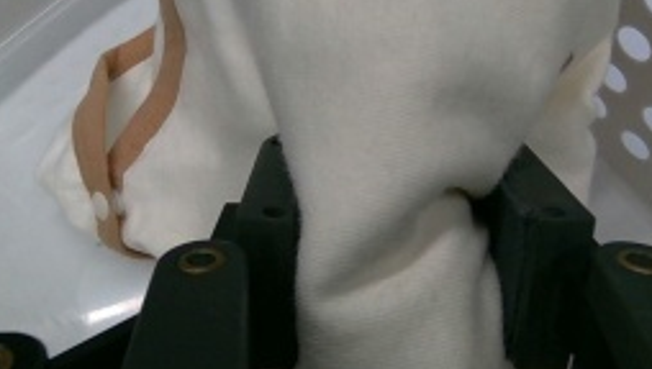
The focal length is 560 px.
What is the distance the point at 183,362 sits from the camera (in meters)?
0.058

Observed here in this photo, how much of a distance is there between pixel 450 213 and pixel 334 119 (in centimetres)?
2.3

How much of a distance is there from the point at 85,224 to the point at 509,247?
0.145 meters

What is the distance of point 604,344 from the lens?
0.237 ft

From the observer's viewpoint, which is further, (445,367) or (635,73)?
(635,73)

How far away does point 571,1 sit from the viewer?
7.3 centimetres

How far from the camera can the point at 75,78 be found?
210 millimetres

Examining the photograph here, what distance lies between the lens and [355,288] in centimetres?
7.8

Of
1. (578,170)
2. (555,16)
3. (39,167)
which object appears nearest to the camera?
(555,16)

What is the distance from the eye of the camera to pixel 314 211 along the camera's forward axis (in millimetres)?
78

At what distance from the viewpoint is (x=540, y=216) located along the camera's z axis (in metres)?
0.076

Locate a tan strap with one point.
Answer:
(127, 129)

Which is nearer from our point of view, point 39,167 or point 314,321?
point 314,321

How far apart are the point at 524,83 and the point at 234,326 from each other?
0.049 meters

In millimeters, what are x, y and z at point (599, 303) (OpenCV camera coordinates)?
(35, 15, 70)

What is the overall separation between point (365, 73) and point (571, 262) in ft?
0.128

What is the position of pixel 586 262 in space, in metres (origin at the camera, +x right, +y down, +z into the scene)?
(0.037, 0.011, 0.077)

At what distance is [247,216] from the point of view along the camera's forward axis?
7.9 centimetres
